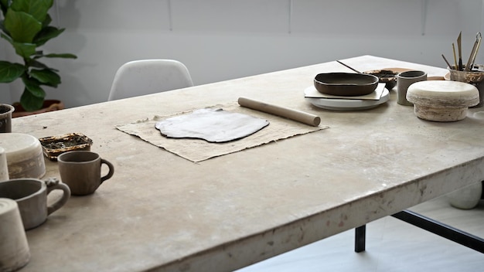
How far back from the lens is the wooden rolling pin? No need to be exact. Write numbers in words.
Two hundred fifty-three centimetres
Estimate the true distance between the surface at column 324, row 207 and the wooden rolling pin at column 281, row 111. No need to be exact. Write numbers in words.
Sixty centimetres
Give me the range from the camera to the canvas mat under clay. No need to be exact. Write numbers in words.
Two hundred thirty centimetres
